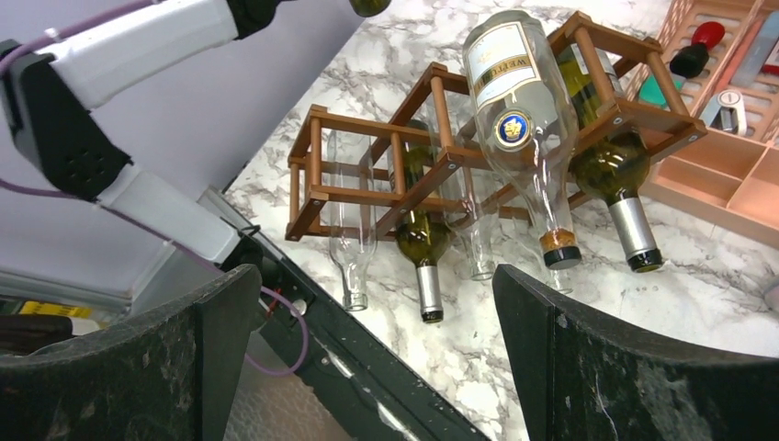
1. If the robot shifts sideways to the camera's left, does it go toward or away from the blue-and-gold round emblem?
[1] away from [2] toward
[1] away from
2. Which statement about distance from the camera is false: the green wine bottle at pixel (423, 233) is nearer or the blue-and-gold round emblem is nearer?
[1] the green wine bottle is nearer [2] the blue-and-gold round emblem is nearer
[1] the green wine bottle is nearer
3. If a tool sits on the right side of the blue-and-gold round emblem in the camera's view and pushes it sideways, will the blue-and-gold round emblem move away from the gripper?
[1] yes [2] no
[2] no
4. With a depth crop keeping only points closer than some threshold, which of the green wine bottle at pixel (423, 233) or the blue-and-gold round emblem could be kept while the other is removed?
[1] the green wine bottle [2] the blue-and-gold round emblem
[2] the blue-and-gold round emblem
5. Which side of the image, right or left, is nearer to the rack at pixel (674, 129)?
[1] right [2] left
[1] right
